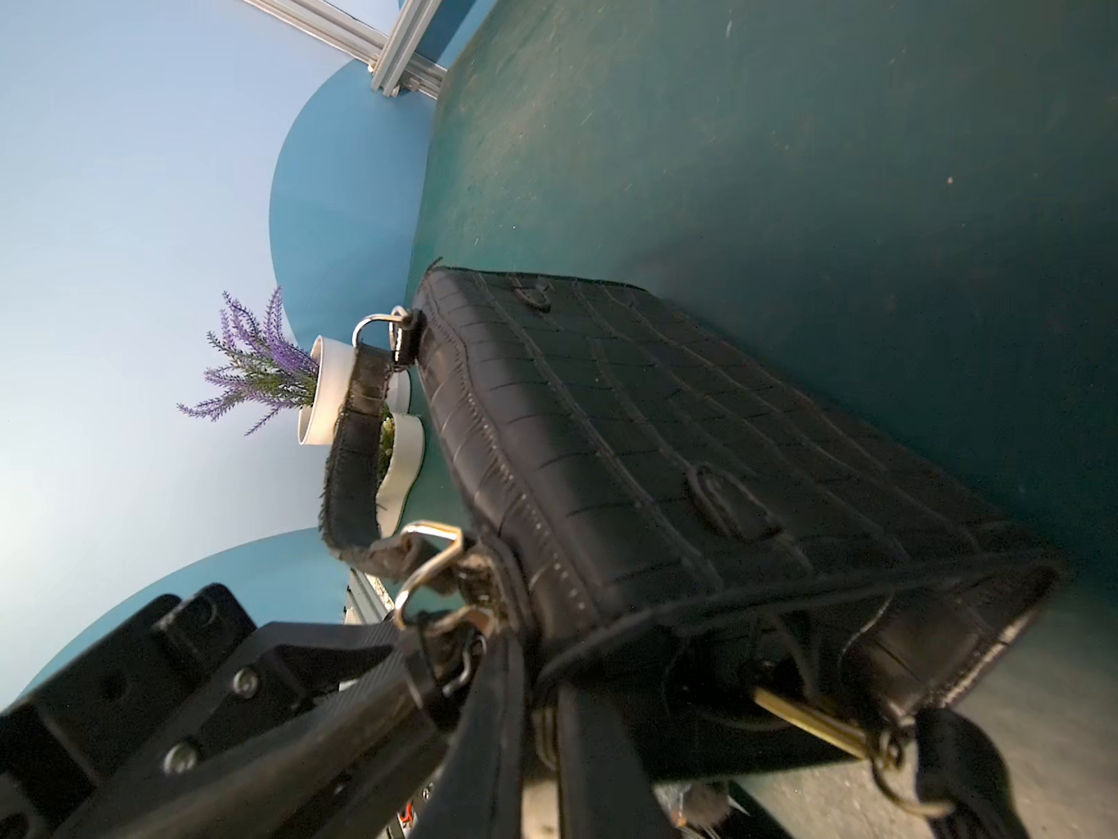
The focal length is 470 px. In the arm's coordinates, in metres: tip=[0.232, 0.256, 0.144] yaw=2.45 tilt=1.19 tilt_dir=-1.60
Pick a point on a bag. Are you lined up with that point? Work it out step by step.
Bag: at (750, 586)
Spot straight below the gripper: (853, 648)
Error right in the image ≈ 0.034 m, ignoring height (the point only appears left of the landing spot because of the viewpoint)
Error up in the image ≈ 0.017 m
Image right, in the arm's axes = (cos(yaw), sin(yaw)) = (cos(2.45), sin(2.45)) = (-0.770, 0.638)
Image up, in the arm's axes = (-sin(yaw), cos(yaw)) = (-0.638, -0.770)
Move = error right · image right + error up · image up = 0.034 · (-0.770, 0.638) + 0.017 · (-0.638, -0.770) = (-0.037, 0.009) m
New position = tip + move = (0.232, 0.256) + (-0.037, 0.009) = (0.195, 0.265) m
Distance to move = √((-0.037)² + 0.009²) = 0.038 m
Lined up (within 0.02 m)? 0.038 ≥ 0.02, so no
